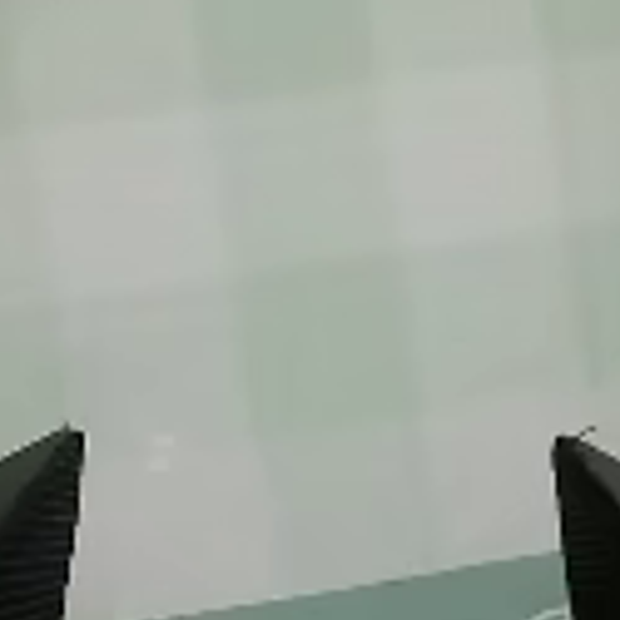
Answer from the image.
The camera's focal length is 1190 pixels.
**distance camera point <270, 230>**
10.7 in

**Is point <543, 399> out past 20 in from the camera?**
No

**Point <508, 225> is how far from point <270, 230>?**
2.2 in

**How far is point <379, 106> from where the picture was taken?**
10.7 in

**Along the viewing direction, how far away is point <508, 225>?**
10.9 in

